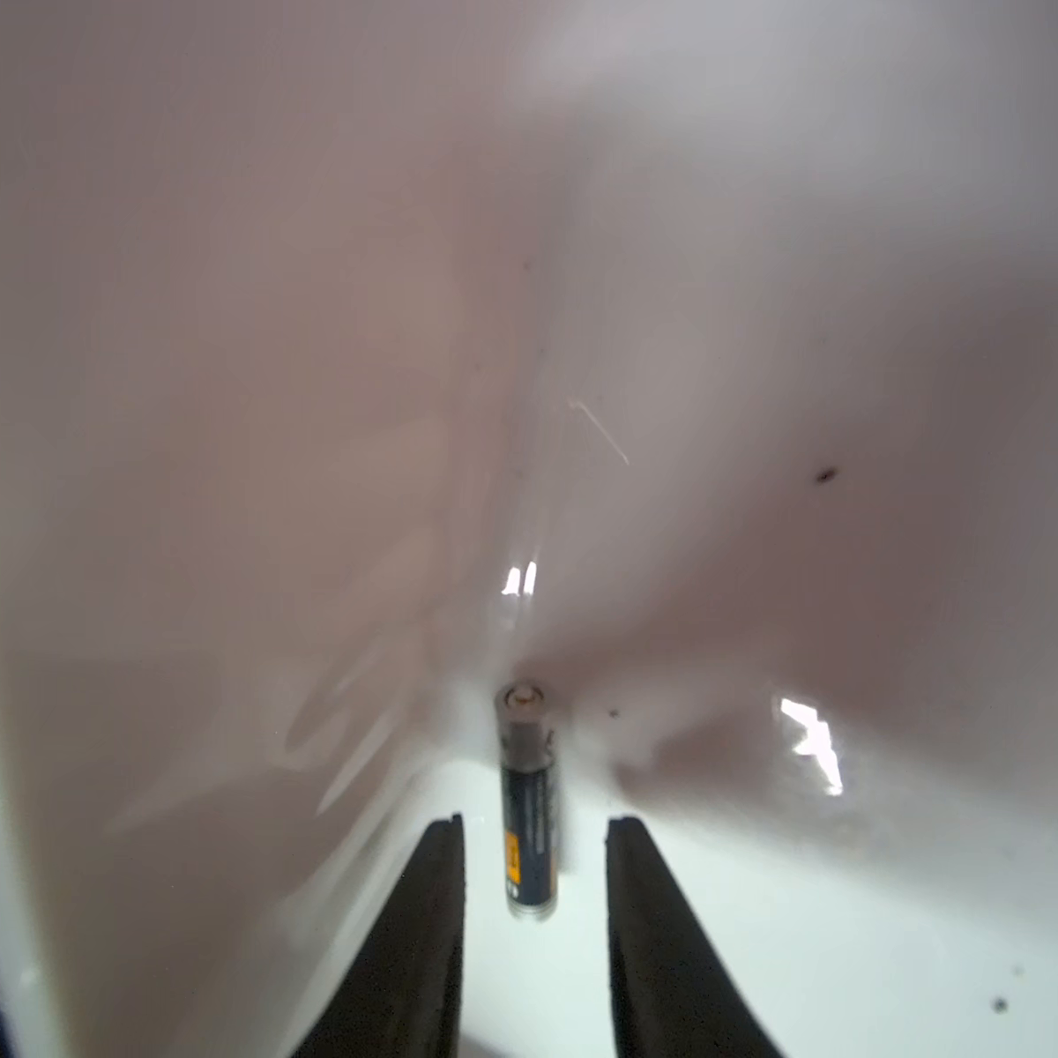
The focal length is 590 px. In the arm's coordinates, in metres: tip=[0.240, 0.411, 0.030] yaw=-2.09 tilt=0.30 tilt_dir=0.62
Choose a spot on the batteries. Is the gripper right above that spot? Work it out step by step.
Batteries: pixel (524, 805)
Going straight down, the gripper lands at: (543, 811)
Offset right in the picture: about -0.004 m
Offset up in the picture: about 0.000 m
Picture right, in the arm's axes = (cos(yaw), sin(yaw)) = (cos(-2.09), sin(-2.09)) = (-0.496, -0.868)
Picture up, in the arm's axes = (-sin(yaw), cos(yaw)) = (0.868, -0.496)
Move = offset right * picture right + offset up * picture up = -0.004 * (-0.496, -0.868) + 0.000 * (0.868, -0.496) = (0.002, 0.003) m
Target = tip + move = (0.240, 0.411) + (0.002, 0.003) = (0.242, 0.414) m
Length of the move = sqrt(0.002^2 + 0.003^2) = 0.004 m
Lined up (within 0.02 m)? 0.004 < 0.02, so yes
